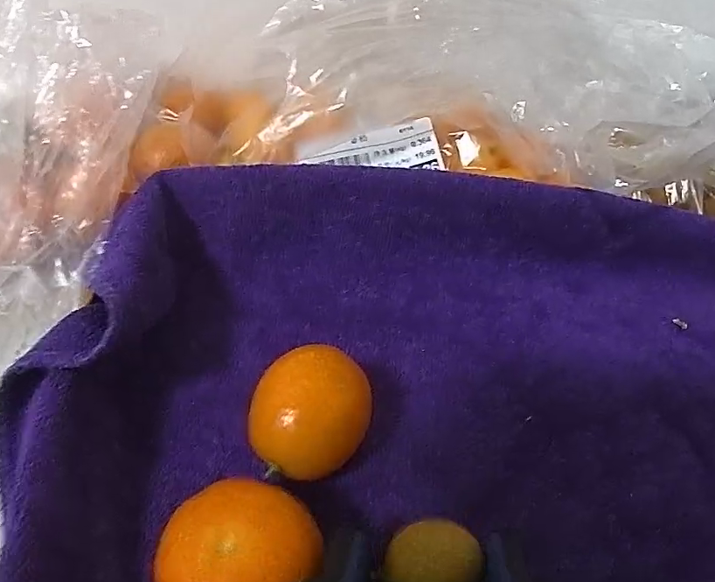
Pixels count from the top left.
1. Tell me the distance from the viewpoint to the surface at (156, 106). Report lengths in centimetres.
around 20.5 cm
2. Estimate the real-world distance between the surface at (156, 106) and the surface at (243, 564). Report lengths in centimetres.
around 18.1 cm
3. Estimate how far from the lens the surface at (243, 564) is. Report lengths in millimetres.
around 98 mm
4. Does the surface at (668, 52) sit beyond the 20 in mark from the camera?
no
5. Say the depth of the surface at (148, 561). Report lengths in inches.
around 4.7 in
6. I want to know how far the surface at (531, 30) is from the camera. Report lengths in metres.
around 0.223 m
